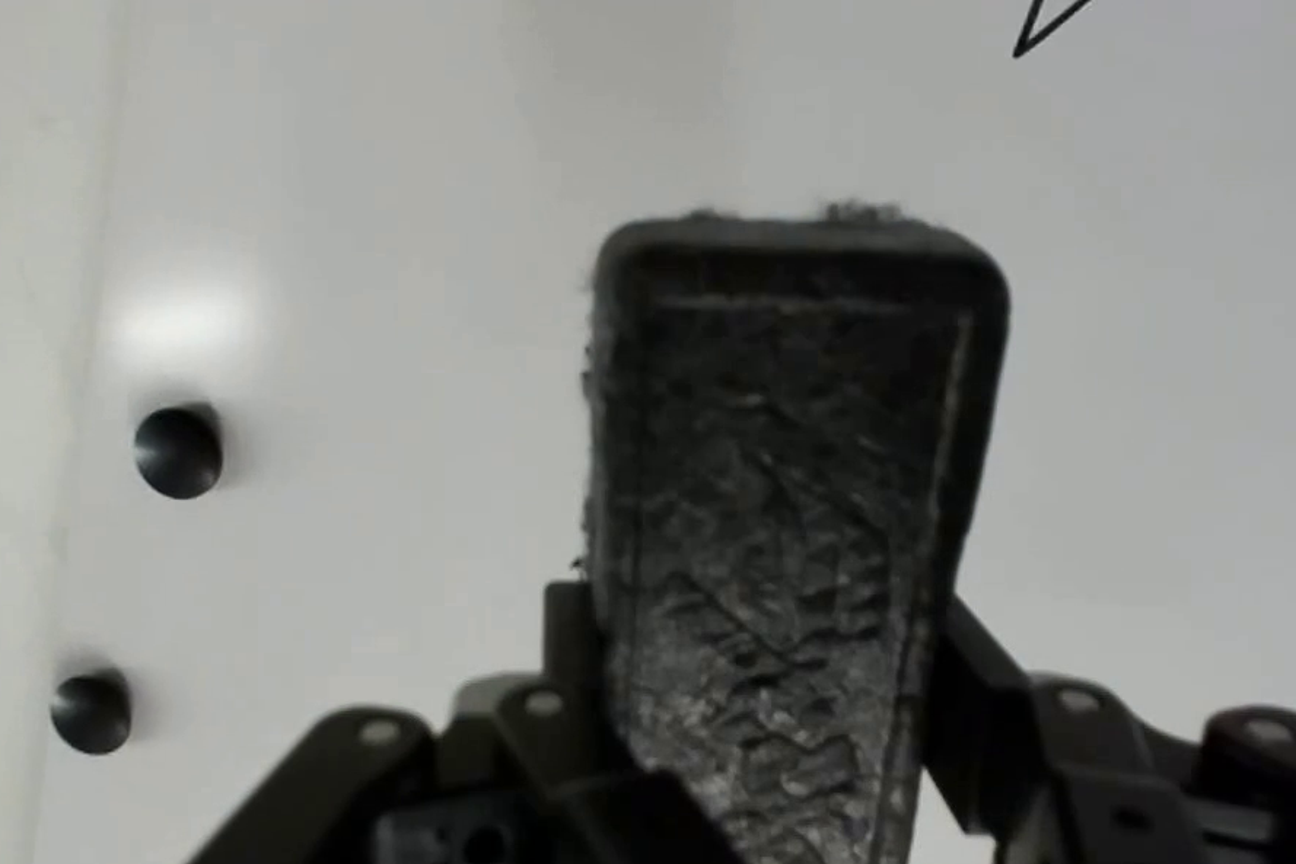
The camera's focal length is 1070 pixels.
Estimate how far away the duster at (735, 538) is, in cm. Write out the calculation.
True size ≈ 4.8 cm
Endpoints: (585, 524), (958, 561)
Size in pixels = sqrt((958 - 585)^2 + (561 - 524)^2) = 375 px
Depth = focal length * true size / size in pixels = 1070 * 4.8 / 375 = 13.7 cm
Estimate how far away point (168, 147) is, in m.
0.333
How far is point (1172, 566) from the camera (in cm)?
31.6
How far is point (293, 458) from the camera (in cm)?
34.9
